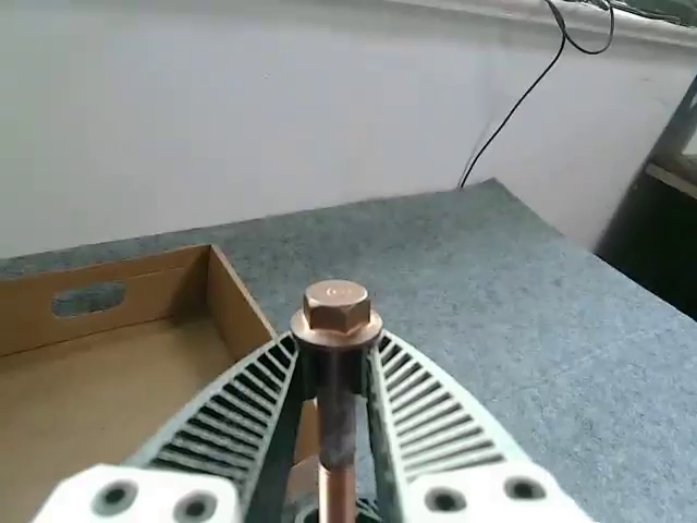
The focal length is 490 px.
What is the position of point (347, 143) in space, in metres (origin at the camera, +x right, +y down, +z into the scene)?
(0.000, -0.133, 0.552)

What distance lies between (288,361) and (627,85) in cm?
94.4

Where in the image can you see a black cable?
(523, 98)

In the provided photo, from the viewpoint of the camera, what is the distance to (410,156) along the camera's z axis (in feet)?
2.058

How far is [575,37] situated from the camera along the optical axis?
2.174ft

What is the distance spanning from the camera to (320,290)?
0.378ft

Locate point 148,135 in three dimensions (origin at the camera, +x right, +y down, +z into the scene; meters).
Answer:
(-0.169, -0.106, 0.417)

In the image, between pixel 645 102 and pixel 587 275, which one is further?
pixel 645 102

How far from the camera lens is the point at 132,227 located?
0.459 m

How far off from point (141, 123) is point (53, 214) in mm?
104

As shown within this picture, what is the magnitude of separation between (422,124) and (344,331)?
0.538 metres

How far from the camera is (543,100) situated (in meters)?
0.729

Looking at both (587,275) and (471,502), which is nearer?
(471,502)

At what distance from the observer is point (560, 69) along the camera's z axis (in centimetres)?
70.4

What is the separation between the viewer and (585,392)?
1.428ft

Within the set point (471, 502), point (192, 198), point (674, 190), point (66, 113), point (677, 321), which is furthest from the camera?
point (674, 190)

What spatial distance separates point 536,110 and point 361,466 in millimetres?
607

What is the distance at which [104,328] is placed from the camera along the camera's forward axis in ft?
1.199
